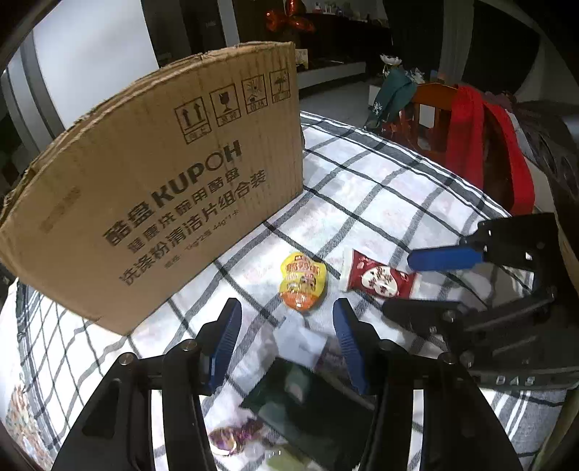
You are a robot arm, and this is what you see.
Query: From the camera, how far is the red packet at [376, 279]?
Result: Around 148 mm
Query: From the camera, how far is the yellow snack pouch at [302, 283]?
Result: Around 155 mm
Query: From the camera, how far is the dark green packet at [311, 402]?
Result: Around 114 mm
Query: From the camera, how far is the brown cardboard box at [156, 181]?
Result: Around 105 mm
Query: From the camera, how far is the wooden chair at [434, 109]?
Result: Around 359 mm
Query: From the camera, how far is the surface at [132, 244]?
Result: Around 116 mm
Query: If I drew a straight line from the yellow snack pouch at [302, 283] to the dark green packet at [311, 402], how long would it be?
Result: Around 83 mm
